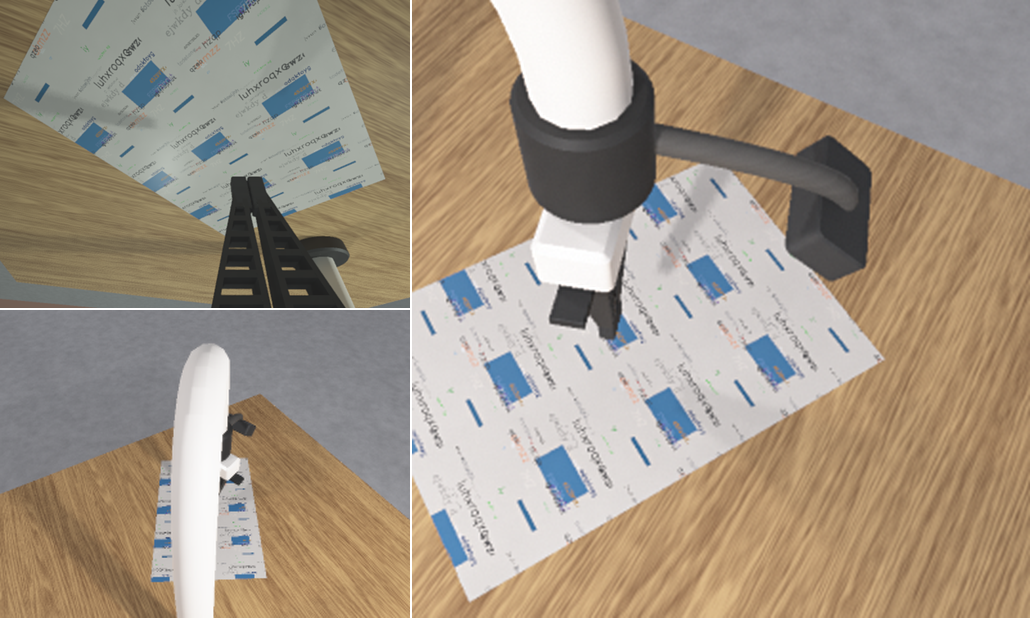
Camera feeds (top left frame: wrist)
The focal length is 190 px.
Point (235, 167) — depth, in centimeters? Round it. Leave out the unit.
20

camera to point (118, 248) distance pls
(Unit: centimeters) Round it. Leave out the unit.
33

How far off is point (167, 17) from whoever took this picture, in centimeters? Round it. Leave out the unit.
12

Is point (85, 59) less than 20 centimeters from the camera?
yes

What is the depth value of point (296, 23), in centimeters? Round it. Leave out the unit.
12

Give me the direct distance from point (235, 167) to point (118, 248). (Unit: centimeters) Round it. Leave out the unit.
26

